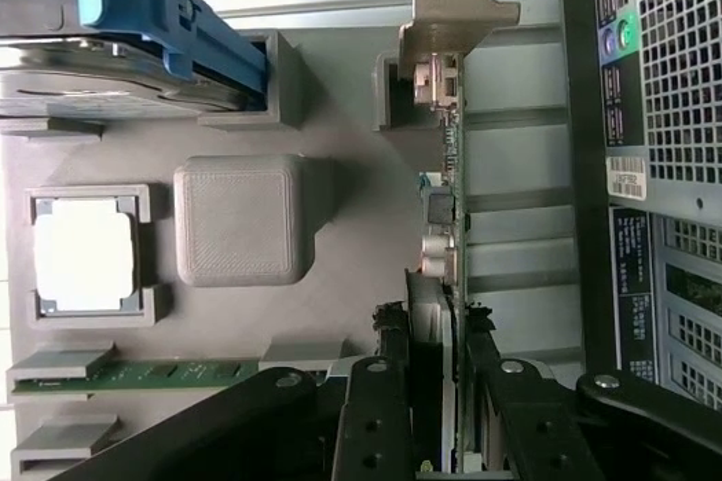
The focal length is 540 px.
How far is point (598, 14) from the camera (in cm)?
24.2
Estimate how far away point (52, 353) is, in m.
0.249
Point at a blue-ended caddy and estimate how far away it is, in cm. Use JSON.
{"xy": [158, 13], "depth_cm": 11.2}
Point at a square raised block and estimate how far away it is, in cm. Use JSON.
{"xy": [239, 217], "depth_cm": 11.7}
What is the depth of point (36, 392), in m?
0.229
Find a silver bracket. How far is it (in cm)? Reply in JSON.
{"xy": [449, 6], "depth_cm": 11.5}
